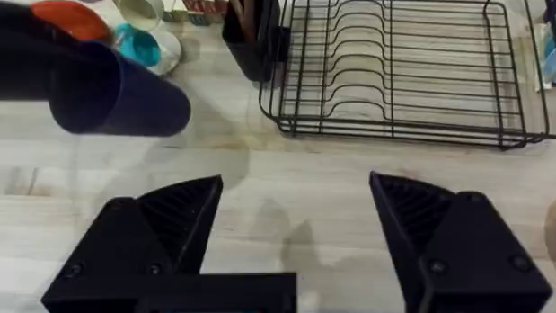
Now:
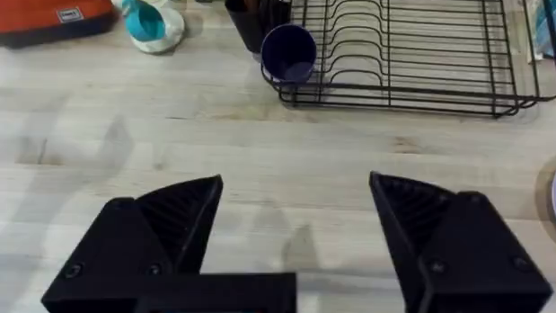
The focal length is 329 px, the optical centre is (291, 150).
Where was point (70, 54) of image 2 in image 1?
hidden
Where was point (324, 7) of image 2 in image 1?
[325, 32]
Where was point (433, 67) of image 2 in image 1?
[437, 96]
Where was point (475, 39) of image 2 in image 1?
[481, 66]
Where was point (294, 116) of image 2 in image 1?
[293, 146]
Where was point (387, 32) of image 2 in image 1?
[390, 60]
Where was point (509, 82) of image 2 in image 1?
[517, 112]
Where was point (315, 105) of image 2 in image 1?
[315, 135]
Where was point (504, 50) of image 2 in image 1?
[511, 79]
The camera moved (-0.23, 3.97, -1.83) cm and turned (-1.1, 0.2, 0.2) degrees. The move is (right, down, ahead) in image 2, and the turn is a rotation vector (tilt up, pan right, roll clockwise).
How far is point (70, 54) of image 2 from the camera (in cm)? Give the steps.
Match in image 1: hidden, so can't triangulate
Estimated depth ~ 60.4 cm
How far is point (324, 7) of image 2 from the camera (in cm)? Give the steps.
Match in image 1: (325, 32)
Lens distortion: small
Without the rotation = (325, 32) rotated by (1.1, -0.2, -0.2) degrees = (324, 25)
Disparity in y = 25 - 7 = 18 px
Pixels from centre = 25 - 150 = -125 px
Depth = (focal length * move down - pixels from centre * move ahead) / disparity = (329 * 3.97 - (-125) * (-1.83)) / 18 = (1306.13 - 228.75) / 18 = 1077.38 / 18 = 59.9 cm
